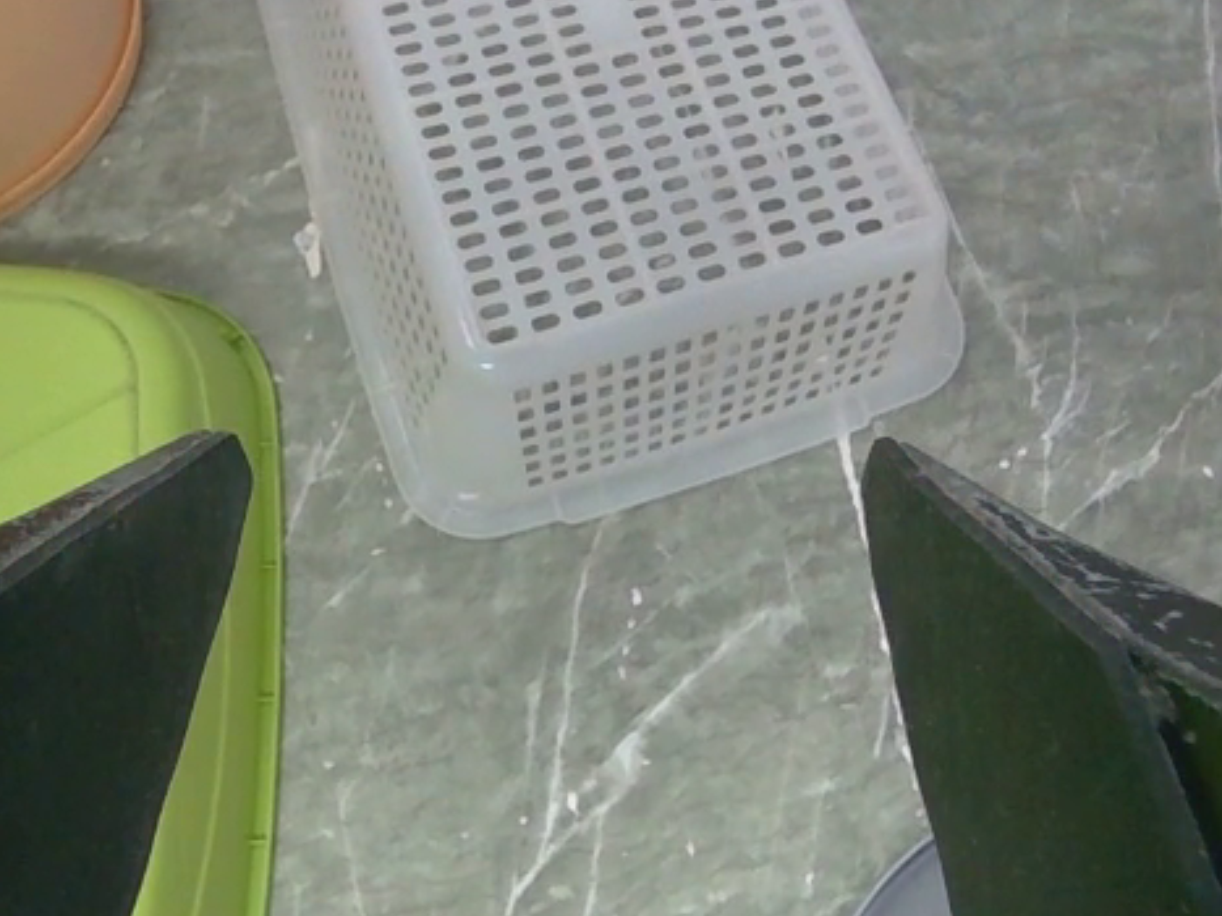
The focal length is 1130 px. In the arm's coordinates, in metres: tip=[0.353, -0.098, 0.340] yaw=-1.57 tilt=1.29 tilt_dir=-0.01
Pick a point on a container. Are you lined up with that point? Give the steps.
Container: at (642, 187)
Going straight down, the gripper lands at: (537, 692)
Error right in the image ≈ 0.033 m
Error up in the image ≈ 0.171 m
Image right, in the arm's axes = (cos(yaw), sin(yaw)) = (cos(-1.57), sin(-1.57)) = (0.001, -1.000)
Image up, in the arm's axes = (-sin(yaw), cos(yaw)) = (1.000, 0.001)
Move = error right × image right + error up × image up = 0.033 × (0.001, -1.000) + 0.171 × (1.000, 0.001) = (0.171, -0.033) m
Target = tip + move = (0.353, -0.098) + (0.171, -0.033) = (0.524, -0.131) m
Distance to move = √(0.171² + (-0.033)²) = 0.174 m
Lined up (within 0.02 m)? 0.174 ≥ 0.02, so no
